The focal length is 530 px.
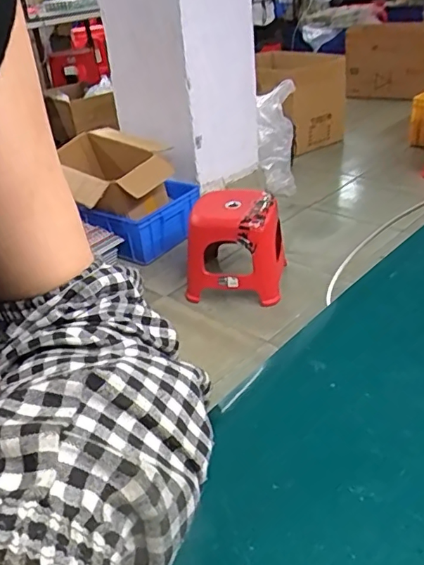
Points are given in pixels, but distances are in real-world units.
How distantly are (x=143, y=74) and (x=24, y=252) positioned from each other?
1620 mm

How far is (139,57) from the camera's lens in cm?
171.6

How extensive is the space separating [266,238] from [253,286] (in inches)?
5.57

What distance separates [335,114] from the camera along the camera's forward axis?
8.372ft

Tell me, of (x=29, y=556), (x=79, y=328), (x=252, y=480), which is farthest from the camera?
(x=79, y=328)

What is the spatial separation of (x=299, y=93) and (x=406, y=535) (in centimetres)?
264.0

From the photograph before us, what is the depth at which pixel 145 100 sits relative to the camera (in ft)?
5.791

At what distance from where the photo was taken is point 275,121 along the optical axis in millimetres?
2135

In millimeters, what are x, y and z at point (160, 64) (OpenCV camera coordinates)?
(-164, -694, 1711)

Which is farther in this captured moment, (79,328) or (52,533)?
(79,328)

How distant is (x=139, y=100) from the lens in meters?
1.772

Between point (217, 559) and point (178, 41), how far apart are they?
5.587ft

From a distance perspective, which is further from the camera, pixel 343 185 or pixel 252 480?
pixel 343 185

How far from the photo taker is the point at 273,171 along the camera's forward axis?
7.126 feet

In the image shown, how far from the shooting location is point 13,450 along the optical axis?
162 millimetres

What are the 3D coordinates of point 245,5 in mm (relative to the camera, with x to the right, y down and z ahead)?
(108, -909, 1781)

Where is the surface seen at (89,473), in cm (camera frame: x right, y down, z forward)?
(-3.9, 6.1, 16.6)

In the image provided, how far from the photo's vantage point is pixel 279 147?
2.157 meters

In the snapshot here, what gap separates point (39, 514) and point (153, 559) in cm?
4.9

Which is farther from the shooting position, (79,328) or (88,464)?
(79,328)

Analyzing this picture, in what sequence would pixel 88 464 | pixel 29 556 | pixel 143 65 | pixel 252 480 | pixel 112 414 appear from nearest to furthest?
pixel 29 556, pixel 88 464, pixel 112 414, pixel 252 480, pixel 143 65

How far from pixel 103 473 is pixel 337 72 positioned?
268.9cm

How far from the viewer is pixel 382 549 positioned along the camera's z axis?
19.5 centimetres
